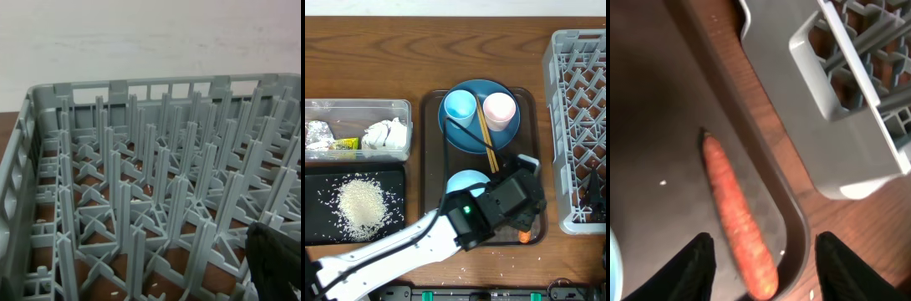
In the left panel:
Hey, which is nearer the camera, the surface at <17, 238> or the surface at <196, 147>? Answer in JSON.
Answer: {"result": "surface at <17, 238>"}
how far is the surface at <202, 196> from the surface at <196, 147> in real life
Measure in inches. Roughly is fine. Answer in JSON.
Answer: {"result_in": 5}
Give the 3D distance separating the surface at <17, 238> and the surface at <111, 284>. Measure in inches. Roughly is fine. Answer in JSON.
Answer: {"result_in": 4}
